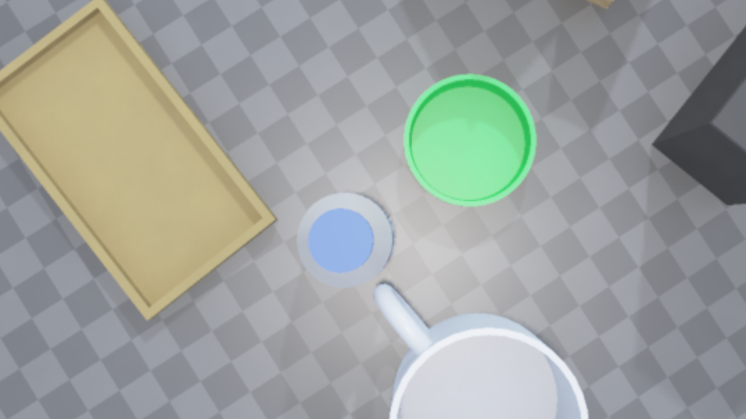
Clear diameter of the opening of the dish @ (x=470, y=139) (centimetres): 6.5
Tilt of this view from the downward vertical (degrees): 2
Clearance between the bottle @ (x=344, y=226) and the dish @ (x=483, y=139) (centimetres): 2.4
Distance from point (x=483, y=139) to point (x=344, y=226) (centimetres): 12.6
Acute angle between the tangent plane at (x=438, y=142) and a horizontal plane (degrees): 0
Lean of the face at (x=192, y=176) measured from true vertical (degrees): 90
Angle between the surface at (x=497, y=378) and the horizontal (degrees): 0
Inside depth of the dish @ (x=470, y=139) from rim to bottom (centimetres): 2.2
